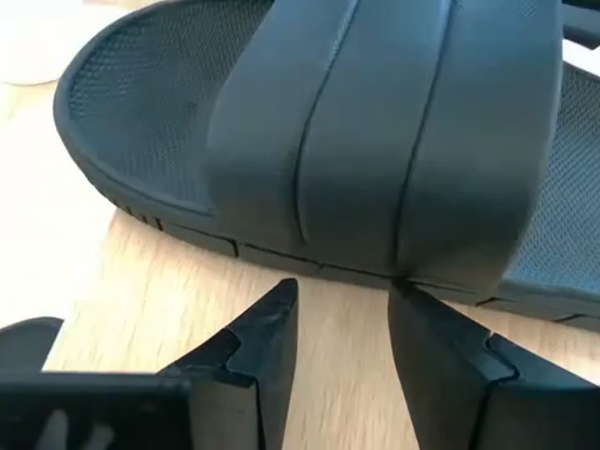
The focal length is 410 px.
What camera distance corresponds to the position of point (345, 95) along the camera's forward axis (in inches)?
3.53

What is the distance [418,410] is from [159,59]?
134 mm

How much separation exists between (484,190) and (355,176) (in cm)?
2.7

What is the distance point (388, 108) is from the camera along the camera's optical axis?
87mm

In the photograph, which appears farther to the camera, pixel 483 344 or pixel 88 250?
pixel 88 250

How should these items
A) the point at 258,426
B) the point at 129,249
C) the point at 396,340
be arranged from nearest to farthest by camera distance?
the point at 258,426
the point at 396,340
the point at 129,249

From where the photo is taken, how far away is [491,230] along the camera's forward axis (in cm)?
8.6

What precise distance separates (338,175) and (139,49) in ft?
0.314

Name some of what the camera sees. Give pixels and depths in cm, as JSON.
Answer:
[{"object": "strap", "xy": [399, 138], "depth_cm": 8.6}]

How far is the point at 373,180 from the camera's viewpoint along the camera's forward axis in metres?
0.088

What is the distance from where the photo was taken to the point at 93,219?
283 mm

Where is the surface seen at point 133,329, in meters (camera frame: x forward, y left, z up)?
(0.124, 0.052, -0.032)

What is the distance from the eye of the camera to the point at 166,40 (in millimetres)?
144

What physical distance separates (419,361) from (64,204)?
0.935 feet

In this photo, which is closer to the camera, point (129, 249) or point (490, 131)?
point (490, 131)

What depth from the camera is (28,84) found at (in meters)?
0.331

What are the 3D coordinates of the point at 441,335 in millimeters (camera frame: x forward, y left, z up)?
(71, -25, -20)

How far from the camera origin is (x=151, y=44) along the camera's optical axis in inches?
5.58
